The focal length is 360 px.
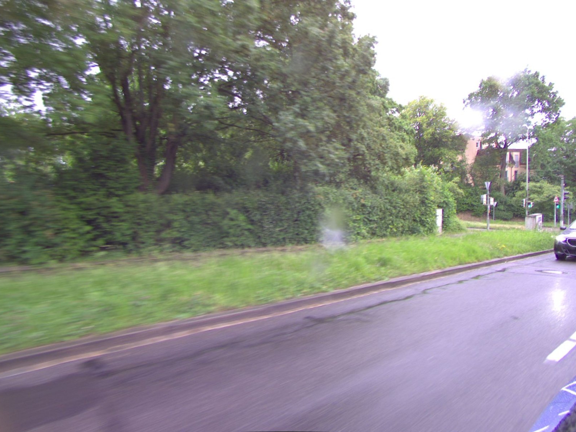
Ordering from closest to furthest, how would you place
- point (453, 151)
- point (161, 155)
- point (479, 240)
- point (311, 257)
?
1. point (311, 257)
2. point (161, 155)
3. point (479, 240)
4. point (453, 151)

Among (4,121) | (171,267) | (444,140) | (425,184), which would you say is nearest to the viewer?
(171,267)

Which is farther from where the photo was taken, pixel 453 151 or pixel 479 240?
pixel 453 151

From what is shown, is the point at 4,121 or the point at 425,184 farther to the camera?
the point at 425,184

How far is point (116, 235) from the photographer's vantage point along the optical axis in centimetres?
848

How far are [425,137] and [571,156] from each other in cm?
2576

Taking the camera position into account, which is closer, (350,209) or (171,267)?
(171,267)

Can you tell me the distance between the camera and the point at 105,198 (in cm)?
839

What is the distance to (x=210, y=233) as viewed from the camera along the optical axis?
10194mm

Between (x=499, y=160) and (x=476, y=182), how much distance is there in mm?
6085

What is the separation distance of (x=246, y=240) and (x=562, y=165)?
66.8 meters

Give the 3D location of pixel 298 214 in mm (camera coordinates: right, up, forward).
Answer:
(386, 59, 12494)

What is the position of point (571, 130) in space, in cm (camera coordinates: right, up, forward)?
(5239, 1519, 6611)

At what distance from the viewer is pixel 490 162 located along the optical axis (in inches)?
2278

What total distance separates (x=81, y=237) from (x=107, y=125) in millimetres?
5435

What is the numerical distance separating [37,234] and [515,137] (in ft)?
185

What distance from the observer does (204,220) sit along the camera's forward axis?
1004cm

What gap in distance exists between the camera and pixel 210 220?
10147mm

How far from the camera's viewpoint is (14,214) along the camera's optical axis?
23.0 ft

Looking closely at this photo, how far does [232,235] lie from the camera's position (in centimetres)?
1043

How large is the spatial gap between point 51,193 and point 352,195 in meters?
10.3

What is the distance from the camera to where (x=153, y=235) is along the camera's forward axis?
29.8 ft

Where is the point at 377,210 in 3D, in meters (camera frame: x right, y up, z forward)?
(3.96, 0.22, 15.84)
